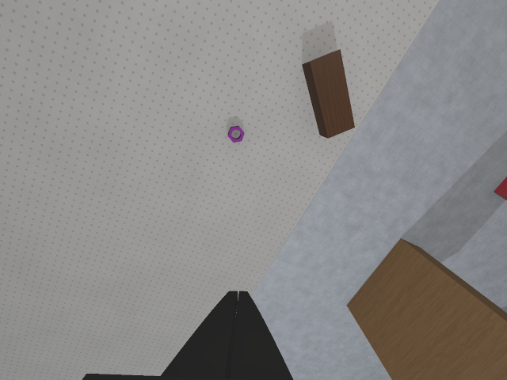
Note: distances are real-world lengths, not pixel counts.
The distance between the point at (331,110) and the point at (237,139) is 124 millimeters.
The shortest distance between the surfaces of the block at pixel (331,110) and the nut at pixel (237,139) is 98 millimeters.
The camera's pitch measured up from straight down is 24°.
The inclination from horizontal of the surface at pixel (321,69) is 0°.
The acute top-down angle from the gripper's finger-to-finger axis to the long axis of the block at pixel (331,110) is 69°.
